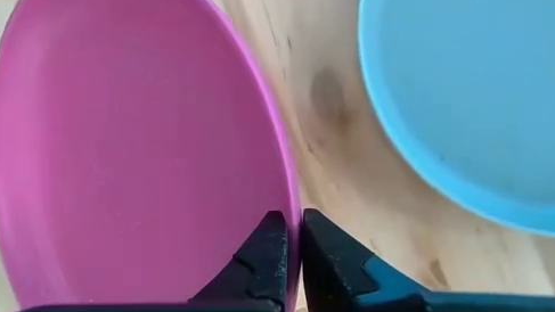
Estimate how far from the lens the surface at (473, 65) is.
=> about 182 millimeters
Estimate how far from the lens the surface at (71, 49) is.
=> about 157 millimeters
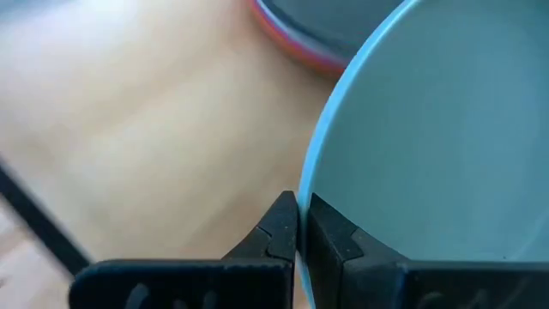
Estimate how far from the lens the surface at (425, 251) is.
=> about 135 millimeters
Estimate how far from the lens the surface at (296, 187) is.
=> about 370 millimeters
